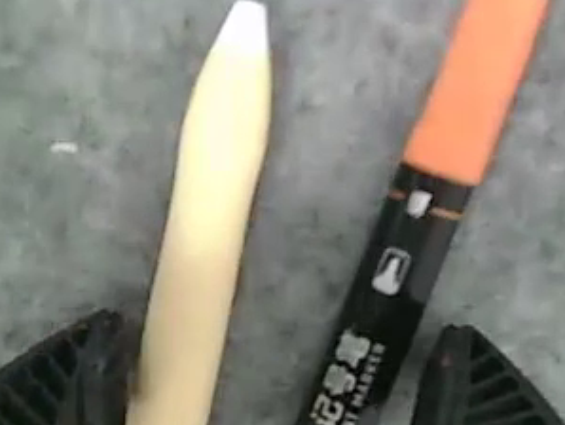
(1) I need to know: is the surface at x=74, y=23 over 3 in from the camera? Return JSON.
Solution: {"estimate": true}
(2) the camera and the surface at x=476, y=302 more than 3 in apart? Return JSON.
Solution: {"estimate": true}
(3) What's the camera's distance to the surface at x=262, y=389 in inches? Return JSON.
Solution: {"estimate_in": 5.2}
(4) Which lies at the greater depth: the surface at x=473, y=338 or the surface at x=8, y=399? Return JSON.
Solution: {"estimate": "surface at x=473, y=338"}
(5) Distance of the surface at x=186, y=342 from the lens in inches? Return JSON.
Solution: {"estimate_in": 4.8}
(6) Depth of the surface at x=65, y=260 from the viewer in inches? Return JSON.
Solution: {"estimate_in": 4.9}
